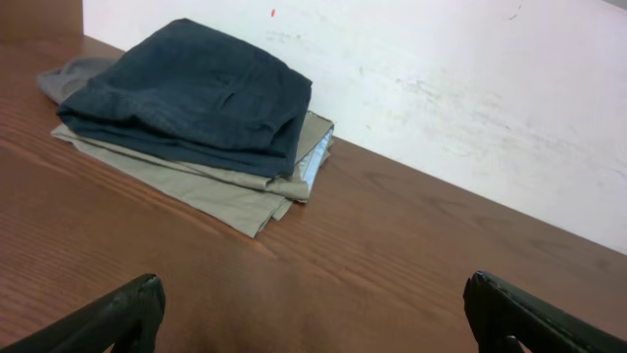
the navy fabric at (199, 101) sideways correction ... left: 151 millimetres
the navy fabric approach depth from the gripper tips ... 340 millimetres
